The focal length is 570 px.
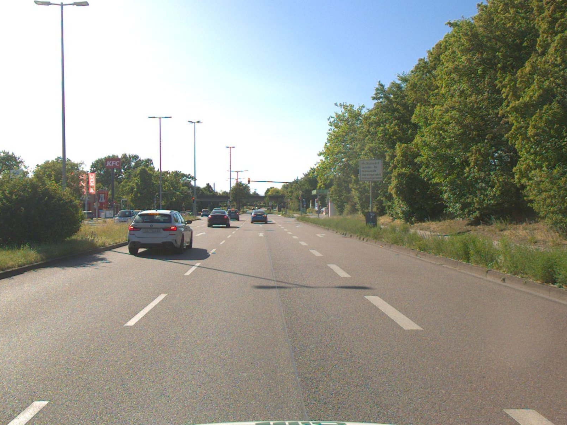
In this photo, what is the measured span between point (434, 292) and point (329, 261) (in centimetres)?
624

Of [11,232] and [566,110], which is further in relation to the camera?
[566,110]

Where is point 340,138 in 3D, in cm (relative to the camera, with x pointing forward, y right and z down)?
(7090, 704, -873)

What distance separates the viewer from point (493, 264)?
550 inches

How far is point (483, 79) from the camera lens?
1068 inches

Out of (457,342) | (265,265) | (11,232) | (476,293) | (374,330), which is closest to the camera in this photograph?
(457,342)

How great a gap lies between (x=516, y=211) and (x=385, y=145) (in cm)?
1716

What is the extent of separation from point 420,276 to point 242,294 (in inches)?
195

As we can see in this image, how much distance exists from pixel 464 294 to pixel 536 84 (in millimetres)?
11336

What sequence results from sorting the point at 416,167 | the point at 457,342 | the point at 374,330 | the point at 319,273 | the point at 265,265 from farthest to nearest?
1. the point at 416,167
2. the point at 265,265
3. the point at 319,273
4. the point at 374,330
5. the point at 457,342

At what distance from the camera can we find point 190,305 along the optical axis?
898cm

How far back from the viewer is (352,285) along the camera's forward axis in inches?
461

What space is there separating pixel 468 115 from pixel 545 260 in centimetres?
1606

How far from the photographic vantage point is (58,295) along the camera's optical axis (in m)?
9.84

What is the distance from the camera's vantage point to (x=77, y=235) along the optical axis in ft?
72.3

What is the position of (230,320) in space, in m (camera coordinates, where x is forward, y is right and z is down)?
(7.86, -0.73, 1.41)

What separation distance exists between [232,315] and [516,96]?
54.2 ft

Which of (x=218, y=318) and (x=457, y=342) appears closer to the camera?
(x=457, y=342)

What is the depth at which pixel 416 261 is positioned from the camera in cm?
1717

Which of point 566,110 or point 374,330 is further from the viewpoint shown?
point 566,110

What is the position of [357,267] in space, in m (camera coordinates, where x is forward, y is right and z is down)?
(15.21, 1.95, 1.40)

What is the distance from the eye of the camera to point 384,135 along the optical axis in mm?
43793

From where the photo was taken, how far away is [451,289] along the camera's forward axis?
11.2 metres
